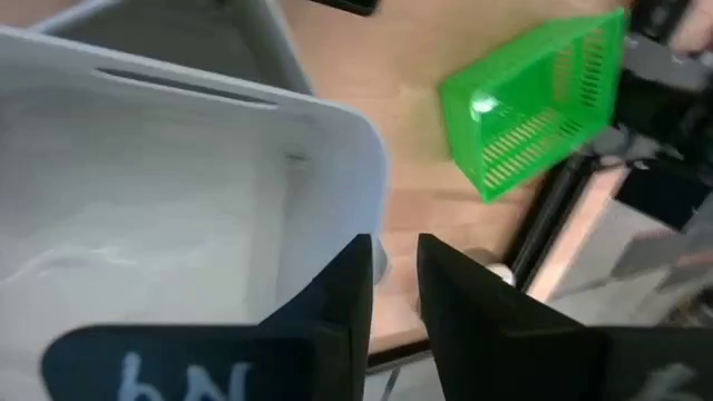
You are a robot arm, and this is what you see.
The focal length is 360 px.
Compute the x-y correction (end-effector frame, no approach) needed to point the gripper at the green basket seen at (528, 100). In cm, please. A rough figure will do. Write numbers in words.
right by sixteen centimetres and up by two centimetres

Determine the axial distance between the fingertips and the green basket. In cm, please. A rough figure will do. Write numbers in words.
twenty-seven centimetres

